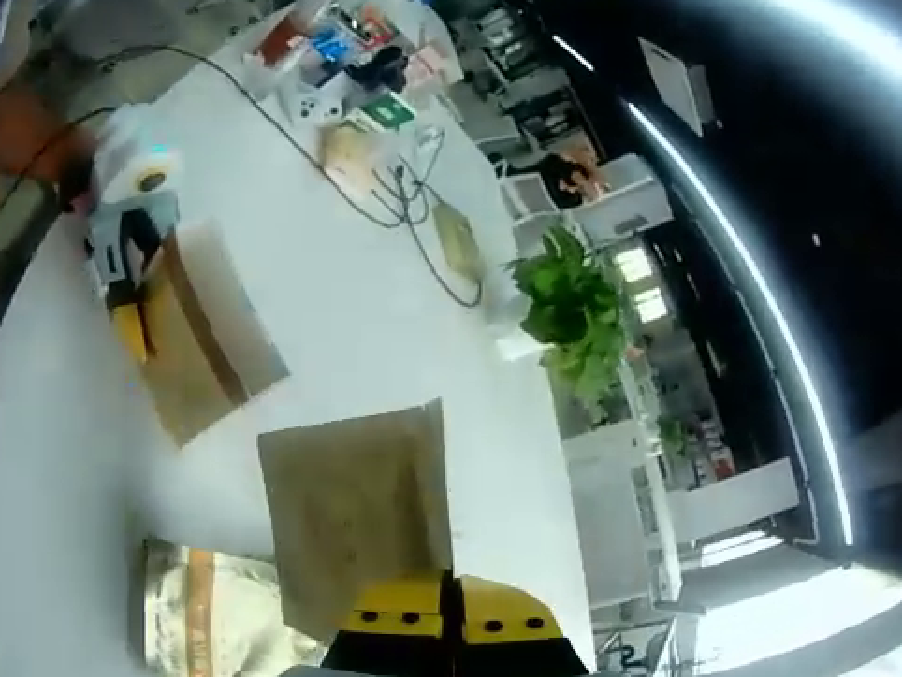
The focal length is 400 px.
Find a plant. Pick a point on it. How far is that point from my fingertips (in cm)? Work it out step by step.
Where the fingertips would meet: at (500, 546), depth ≈ 12.8 cm
Plant: at (573, 316), depth ≈ 78.8 cm
Ahead = object depth − fingertip depth = 78.8 − 12.8 = 66.0 cm
Right of the fingertips ≈ 20.5 cm
Down from the fingertips ≈ -19.2 cm
Straight-line distance = √(ahead² + right² + down²) = √(66.0² + 20.5² + (-19.2)²) = 71.7 cm
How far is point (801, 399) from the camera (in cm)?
333.3
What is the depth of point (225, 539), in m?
0.28
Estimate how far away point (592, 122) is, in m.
4.84
